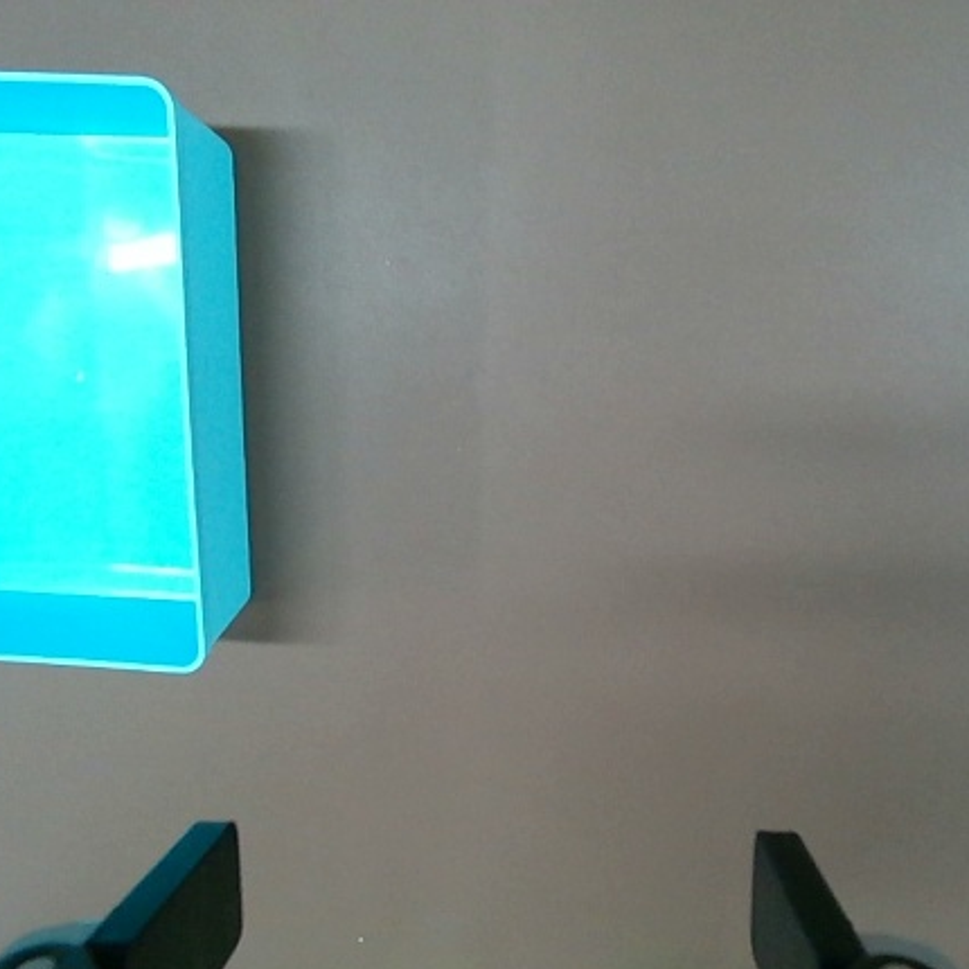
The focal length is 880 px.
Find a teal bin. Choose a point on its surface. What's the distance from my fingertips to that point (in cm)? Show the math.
Where the fingertips would meet: pixel (497, 880), depth ≈ 16.4 cm
Teal bin: pixel (37, 440), depth ≈ 58.7 cm
Ahead = object depth − fingertip depth = 58.7 − 16.4 = 42.3 cm
Right of the fingertips ≈ -33.8 cm
Down from the fingertips ≈ -13.7 cm
Total distance = √(ahead² + right² + down²) = √(42.3² + (-33.8)² + (-13.7)²) = 55.9 cm
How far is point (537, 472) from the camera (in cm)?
57.9
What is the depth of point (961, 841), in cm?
63.3
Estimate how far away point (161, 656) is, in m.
0.53
